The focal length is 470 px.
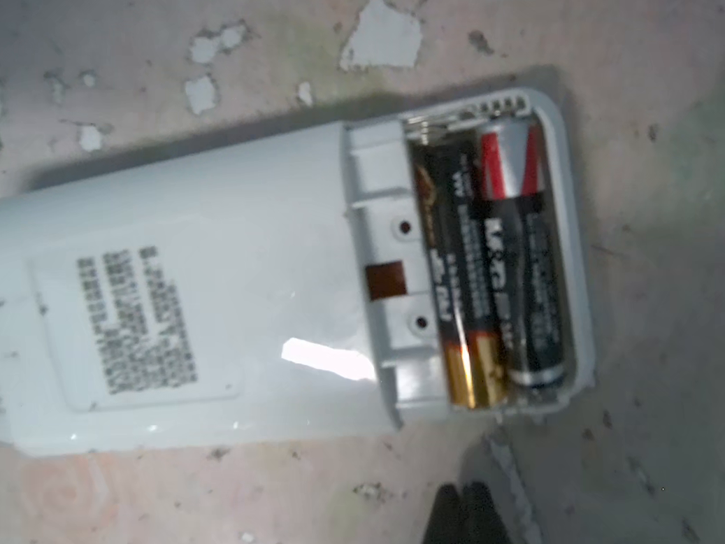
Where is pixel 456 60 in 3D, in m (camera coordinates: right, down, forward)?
(0.018, -0.037, 0.085)

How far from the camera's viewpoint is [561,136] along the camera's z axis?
0.250ft

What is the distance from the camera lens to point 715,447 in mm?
78

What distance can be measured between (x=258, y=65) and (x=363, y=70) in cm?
2.3

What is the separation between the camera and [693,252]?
0.074 metres

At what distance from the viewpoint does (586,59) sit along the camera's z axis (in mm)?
75

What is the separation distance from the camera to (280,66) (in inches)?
3.91

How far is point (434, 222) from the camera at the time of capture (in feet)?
0.264

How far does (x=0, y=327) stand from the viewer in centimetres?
11.8

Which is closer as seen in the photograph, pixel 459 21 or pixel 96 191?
pixel 459 21

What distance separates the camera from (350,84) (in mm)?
94

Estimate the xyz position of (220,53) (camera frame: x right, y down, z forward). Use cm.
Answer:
(-2.8, -4.3, 10.4)

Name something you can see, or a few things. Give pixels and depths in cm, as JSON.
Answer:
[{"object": "white remote control", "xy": [182, 300], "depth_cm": 10.1}]

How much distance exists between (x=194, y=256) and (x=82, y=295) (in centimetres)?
2.7

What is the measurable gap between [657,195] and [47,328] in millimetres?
124

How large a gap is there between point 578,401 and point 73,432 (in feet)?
0.346

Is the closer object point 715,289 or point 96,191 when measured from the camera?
point 715,289

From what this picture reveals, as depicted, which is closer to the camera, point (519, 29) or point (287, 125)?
point (519, 29)
